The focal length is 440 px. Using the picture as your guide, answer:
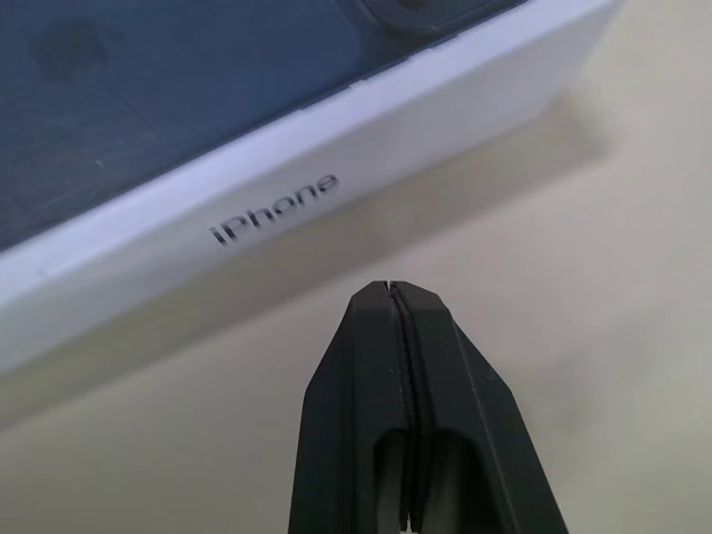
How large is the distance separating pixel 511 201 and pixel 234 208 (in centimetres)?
7.4

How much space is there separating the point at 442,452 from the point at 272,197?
64mm

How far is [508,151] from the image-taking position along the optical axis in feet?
0.411

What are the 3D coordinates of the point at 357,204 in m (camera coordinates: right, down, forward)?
(0.002, -0.018, 0.123)

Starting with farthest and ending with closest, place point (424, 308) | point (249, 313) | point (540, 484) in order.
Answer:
1. point (249, 313)
2. point (424, 308)
3. point (540, 484)

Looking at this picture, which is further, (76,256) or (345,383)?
(76,256)

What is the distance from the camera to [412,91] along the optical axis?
0.089m

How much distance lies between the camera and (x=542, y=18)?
91 mm

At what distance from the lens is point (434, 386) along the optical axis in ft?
0.207

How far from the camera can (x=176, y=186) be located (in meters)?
0.086

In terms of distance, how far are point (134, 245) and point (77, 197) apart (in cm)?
1.8

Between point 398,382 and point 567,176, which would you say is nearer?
point 398,382

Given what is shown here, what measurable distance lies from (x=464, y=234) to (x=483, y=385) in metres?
0.059

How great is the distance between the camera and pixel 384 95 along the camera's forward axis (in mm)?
88

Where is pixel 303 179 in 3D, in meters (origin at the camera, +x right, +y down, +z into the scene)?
(-0.011, -0.019, 0.098)

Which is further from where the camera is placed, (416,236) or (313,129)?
(416,236)

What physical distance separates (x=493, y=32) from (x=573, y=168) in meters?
0.052

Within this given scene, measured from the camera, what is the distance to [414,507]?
0.217ft

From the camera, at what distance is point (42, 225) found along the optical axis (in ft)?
0.305

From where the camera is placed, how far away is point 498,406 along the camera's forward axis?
6.4 cm

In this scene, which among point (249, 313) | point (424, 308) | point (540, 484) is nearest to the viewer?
point (540, 484)

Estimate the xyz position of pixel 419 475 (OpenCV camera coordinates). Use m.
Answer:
(0.010, 0.030, 0.063)
